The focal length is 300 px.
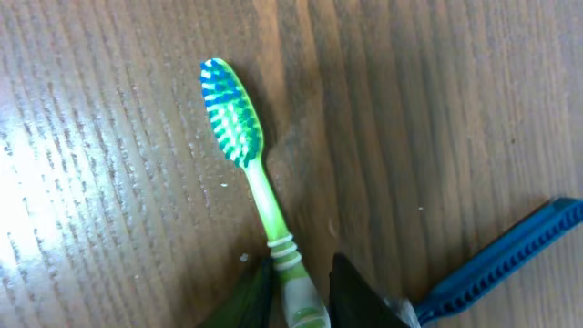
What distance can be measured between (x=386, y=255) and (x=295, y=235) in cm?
3.9

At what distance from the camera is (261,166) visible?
94 mm

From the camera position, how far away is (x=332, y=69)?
0.337 ft

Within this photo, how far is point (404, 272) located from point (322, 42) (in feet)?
0.304

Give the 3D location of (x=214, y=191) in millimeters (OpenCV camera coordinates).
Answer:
(-25, 8, 93)

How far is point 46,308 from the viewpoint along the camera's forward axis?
0.081 metres

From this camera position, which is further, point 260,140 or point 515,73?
point 515,73

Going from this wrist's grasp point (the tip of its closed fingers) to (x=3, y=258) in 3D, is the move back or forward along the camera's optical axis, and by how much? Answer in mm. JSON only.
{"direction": "back", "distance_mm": 18}

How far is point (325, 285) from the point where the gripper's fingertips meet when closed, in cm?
1.9

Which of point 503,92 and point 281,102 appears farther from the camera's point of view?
point 503,92

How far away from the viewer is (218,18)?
0.296ft

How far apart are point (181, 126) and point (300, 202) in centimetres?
4.5

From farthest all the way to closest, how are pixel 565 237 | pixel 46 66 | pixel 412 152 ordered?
pixel 565 237 → pixel 412 152 → pixel 46 66

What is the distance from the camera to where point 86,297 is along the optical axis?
3.28 inches

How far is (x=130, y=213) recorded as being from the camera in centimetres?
8.6

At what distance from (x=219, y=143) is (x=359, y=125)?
0.168ft

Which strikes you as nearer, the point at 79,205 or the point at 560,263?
the point at 79,205

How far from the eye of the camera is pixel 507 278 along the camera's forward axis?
0.444 ft

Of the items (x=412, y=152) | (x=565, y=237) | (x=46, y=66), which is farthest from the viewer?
(x=565, y=237)

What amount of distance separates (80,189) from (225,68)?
2.07 inches

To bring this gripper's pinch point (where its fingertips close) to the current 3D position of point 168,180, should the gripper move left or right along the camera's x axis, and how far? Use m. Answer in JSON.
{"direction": "left", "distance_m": 0.037}

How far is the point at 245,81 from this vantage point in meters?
0.094

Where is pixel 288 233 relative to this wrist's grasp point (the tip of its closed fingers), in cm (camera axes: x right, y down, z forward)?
(-0.1, -1.1, 0.2)

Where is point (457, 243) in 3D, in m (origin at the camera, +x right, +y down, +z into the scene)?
(0.070, 0.034, 0.125)

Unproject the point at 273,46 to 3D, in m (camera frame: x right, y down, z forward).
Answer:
(-0.007, -0.038, 0.096)

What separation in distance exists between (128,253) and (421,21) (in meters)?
0.130

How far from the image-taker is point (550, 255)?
0.144 m
